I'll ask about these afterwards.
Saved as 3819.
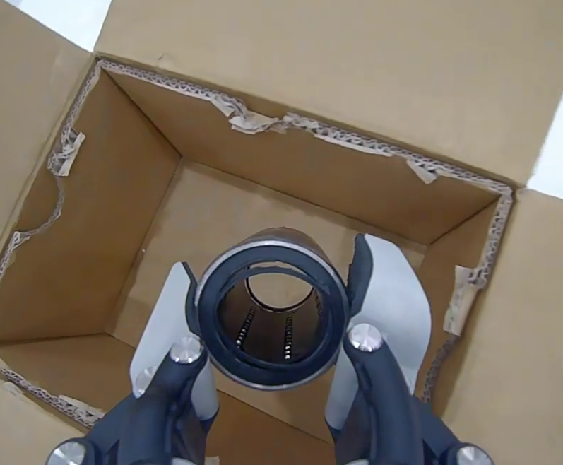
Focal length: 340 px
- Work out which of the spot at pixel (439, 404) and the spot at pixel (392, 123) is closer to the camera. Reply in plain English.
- Pretty sure it's the spot at pixel (439, 404).
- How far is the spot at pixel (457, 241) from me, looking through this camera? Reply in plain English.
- About 24.5 cm.
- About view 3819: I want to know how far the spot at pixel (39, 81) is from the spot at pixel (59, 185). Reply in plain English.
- It's about 7.1 cm.
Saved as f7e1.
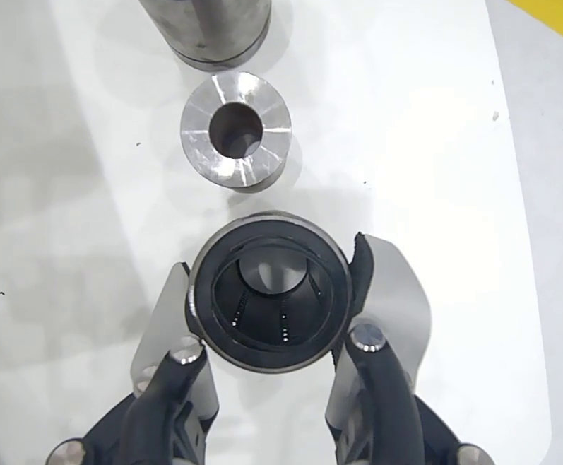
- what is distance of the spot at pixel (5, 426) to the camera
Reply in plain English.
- Approximately 17.8 cm.
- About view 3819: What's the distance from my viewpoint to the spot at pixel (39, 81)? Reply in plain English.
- Looks like 23.4 cm.
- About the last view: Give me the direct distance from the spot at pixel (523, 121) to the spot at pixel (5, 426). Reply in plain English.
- Straight line: 95.7 cm.
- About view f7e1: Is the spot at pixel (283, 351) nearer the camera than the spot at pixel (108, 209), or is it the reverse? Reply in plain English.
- Closer: the spot at pixel (283, 351)
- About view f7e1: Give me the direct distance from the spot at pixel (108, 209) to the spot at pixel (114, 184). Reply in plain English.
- Approximately 1.3 cm.
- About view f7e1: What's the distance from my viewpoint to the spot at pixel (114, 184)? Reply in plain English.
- 16.9 cm, roughly.
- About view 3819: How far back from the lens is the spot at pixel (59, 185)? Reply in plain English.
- 25.2 cm, roughly.
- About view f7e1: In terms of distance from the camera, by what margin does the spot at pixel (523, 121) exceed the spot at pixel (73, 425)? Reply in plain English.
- By about 55.3 cm.
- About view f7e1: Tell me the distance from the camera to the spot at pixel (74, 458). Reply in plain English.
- It's 6.6 cm away.
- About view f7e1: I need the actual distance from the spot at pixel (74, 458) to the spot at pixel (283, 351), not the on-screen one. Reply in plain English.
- They're about 5.6 cm apart.
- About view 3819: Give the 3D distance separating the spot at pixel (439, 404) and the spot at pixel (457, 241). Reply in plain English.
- Around 12.1 cm.
